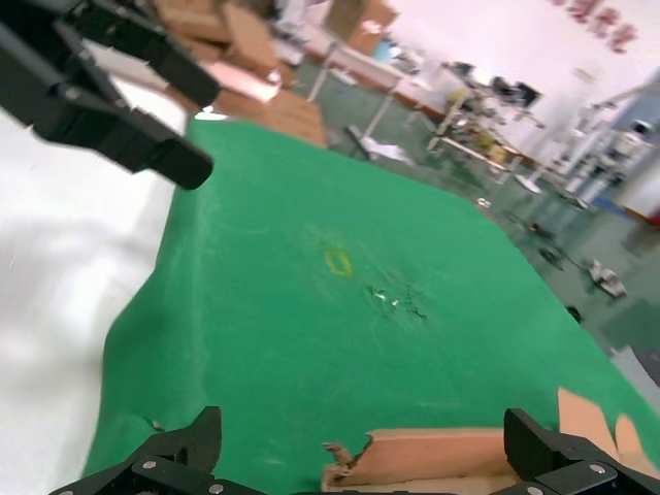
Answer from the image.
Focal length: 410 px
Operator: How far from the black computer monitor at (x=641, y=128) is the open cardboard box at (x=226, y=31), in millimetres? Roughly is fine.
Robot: 5887 millimetres
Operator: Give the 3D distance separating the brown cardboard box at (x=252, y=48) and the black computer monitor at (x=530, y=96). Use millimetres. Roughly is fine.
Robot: 3976 millimetres
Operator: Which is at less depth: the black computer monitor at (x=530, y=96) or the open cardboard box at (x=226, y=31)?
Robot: The open cardboard box
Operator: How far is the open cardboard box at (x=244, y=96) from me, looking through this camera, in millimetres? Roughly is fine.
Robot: 1648 millimetres
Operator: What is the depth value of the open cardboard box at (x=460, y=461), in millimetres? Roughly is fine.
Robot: 291 millimetres
